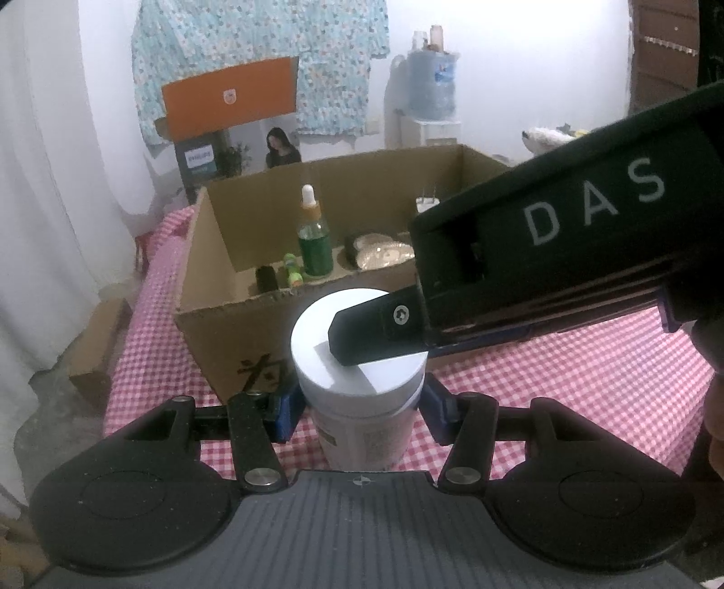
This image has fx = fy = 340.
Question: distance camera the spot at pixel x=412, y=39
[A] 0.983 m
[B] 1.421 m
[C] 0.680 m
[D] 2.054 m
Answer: B

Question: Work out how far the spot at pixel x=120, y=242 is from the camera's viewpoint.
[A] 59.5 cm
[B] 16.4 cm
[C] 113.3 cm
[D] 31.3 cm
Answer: C

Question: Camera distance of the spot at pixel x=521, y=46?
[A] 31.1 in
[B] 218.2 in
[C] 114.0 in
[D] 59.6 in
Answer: D

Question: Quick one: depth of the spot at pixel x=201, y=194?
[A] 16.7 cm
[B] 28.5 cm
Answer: B

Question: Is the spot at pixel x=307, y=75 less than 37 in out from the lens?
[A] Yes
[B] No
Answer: B

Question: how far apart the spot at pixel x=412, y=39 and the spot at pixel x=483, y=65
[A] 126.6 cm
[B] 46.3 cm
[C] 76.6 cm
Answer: B

